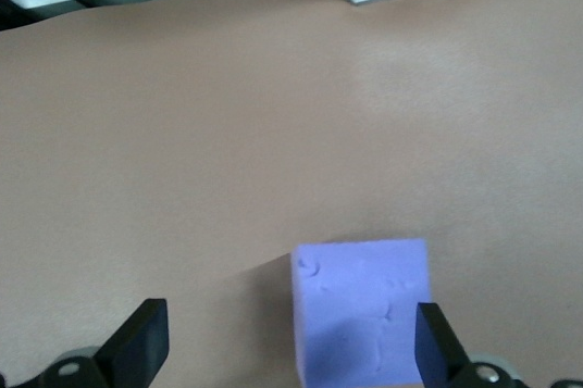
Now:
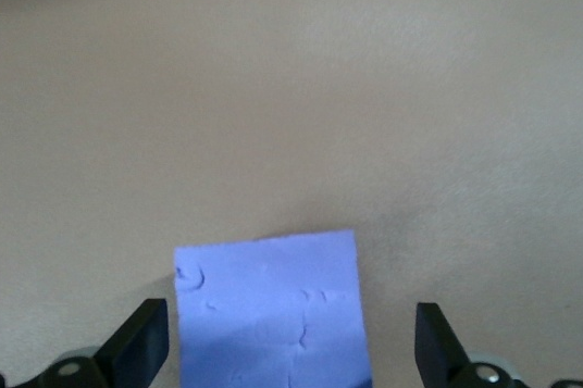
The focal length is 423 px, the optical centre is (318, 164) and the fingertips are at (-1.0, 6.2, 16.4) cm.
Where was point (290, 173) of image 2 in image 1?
[357, 188]
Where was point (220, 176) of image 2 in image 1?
[302, 187]
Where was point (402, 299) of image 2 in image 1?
[442, 293]
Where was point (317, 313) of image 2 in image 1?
[399, 297]
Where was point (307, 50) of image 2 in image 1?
[371, 88]
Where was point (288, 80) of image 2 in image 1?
[356, 113]
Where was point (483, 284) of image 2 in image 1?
[504, 285]
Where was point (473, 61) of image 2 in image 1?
[503, 104]
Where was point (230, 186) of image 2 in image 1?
[310, 195]
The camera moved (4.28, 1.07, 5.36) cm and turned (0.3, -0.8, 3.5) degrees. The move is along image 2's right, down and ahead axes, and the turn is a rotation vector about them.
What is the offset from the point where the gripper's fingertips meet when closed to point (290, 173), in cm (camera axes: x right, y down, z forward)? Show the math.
Same point in image 1: (357, 188)
Lens distortion: small
With the camera's turn undone = (357, 188) rotated by (-0.3, 0.8, -3.5) degrees = (364, 188)
Disparity in x = 364 − 290 = 74 px
Pixels from centre = 364 − 318 = 46 px
Depth = (focal length × move right − pixels from centre × move ahead) ÷ disparity = (423 × 4.28 − 46 × 5.36) ÷ 74 = (1810.44 − 246.56) ÷ 74 = 1563.88 ÷ 74 = 21.1 cm
Right of the camera = (x − centre x) × depth ÷ focal length = (290 − 318) × 21.1 ÷ 423 = -1.4 cm
Down from the camera = (y − centre y) × depth ÷ focal length = (173 − 164) × 21.1 ÷ 423 = 0.4 cm
Offset = (right, down, depth) − fingertips = (-1.4, 0.4, 21.1) − (-1.0, 6.2, 16.4) = (-0.4, -5.8, 4.7) cm
Would the fingertips close on that exact spot? no
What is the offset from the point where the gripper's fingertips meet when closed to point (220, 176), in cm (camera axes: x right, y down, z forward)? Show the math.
Same point in image 1: (302, 187)
Lens distortion: small
With the camera's turn undone = (302, 187) rotated by (-0.3, 0.8, -3.5) degrees = (309, 190)
Disparity in x = 309 − 220 = 89 px
Pixels from centre = 309 − 318 = -9 px
Depth = (focal length × move right − pixels from centre × move ahead) ÷ disparity = (423 × 4.28 − (-9) × 5.36) ÷ 89 = (1810.44 − (-48.24)) ÷ 89 = 1858.68 ÷ 89 = 20.9 cm
Right of the camera = (x − centre x) × depth ÷ focal length = (220 − 318) × 20.9 ÷ 423 = -4.8 cm
Down from the camera = (y − centre y) × depth ÷ focal length = (176 − 164) × 20.9 ÷ 423 = 0.6 cm
Offset = (right, down, depth) − fingertips = (-4.8, 0.6, 20.9) − (-1.0, 6.2, 16.4) = (-3.8, -5.6, 4.5) cm
Would the fingertips close on that exact spot? no
